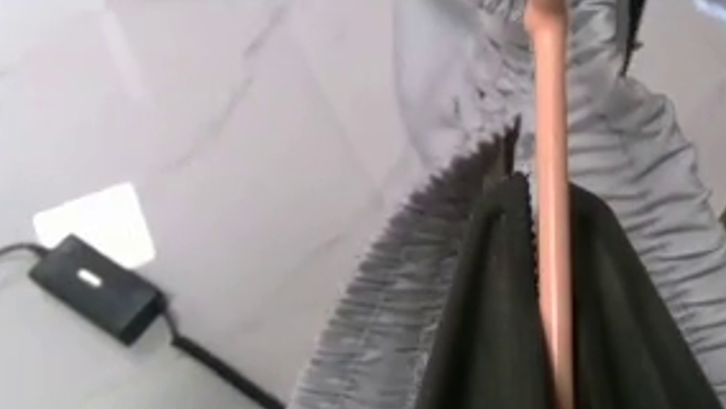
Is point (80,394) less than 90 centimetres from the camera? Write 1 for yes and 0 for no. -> 0
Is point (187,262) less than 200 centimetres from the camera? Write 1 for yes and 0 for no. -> 1
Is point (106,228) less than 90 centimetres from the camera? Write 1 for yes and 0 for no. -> 0
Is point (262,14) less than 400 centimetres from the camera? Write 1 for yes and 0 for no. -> 1
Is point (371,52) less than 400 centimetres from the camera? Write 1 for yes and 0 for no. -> 1
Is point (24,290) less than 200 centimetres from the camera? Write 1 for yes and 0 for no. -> 1
